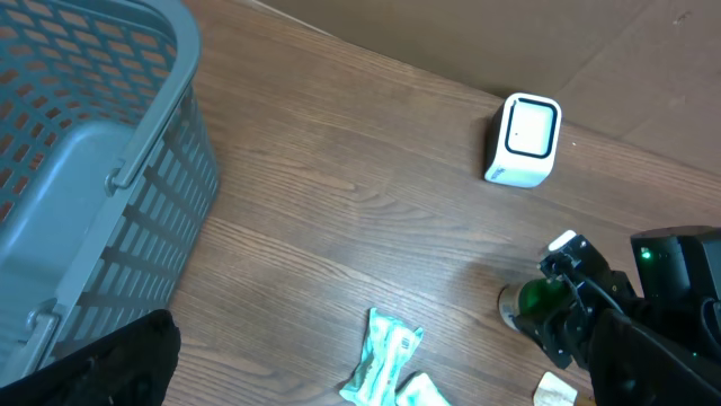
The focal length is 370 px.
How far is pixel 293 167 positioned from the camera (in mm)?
569

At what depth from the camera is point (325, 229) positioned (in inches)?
21.39

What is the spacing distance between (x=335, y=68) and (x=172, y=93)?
15.70 inches

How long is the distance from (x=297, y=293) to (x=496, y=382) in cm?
30.0

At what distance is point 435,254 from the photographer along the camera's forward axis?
54.9 cm

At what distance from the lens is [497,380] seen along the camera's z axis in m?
0.50

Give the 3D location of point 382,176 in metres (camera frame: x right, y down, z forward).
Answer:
(0.032, -0.044, 0.580)

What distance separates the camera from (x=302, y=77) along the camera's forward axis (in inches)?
24.50

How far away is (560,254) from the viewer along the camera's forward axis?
0.39 m

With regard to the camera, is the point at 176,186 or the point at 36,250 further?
the point at 36,250

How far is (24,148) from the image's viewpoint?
0.47m

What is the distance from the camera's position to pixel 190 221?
1.464ft

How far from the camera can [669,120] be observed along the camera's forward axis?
1.890ft

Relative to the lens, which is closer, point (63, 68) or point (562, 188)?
point (63, 68)

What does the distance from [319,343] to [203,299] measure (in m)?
0.17

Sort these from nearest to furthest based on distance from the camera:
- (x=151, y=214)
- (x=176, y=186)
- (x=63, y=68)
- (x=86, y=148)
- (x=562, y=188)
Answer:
(x=151, y=214) → (x=176, y=186) → (x=63, y=68) → (x=86, y=148) → (x=562, y=188)

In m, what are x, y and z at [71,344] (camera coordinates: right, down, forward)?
(-0.215, 0.104, 0.268)

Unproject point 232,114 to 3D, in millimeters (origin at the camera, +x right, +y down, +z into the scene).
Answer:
(-208, -144, 586)

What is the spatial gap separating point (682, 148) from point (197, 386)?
0.84m

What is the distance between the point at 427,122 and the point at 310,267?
0.31m

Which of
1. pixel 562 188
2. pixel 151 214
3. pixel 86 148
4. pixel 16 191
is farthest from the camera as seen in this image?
pixel 562 188

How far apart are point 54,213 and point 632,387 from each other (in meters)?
0.64
